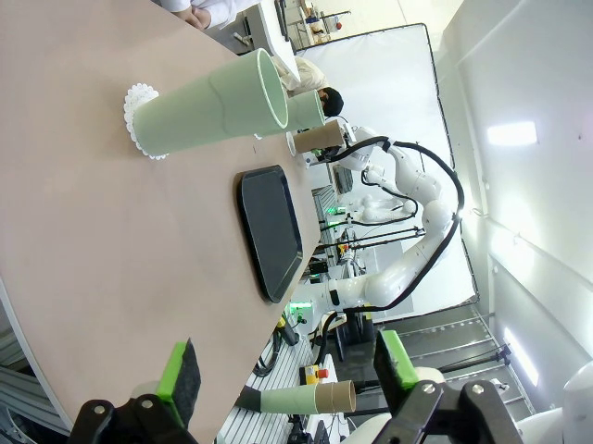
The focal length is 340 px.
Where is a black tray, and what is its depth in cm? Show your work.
Location: (264, 201)
Endpoints: (256, 170), (286, 291)
Size in the image = sqrt((286 - 256)^2 + (291 - 170)^2) = 125 px
Actual size: about 28.3 cm
Distance = focal length * actual size / size in the image = 340 * 28.3 / 125 = 77.0 cm
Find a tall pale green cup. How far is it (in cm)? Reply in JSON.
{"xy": [237, 101], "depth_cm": 28.8}
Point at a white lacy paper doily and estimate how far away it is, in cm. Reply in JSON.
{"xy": [141, 92], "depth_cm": 35.3}
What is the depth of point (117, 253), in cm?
28.0
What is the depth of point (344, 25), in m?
3.816
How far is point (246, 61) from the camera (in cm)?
27.9
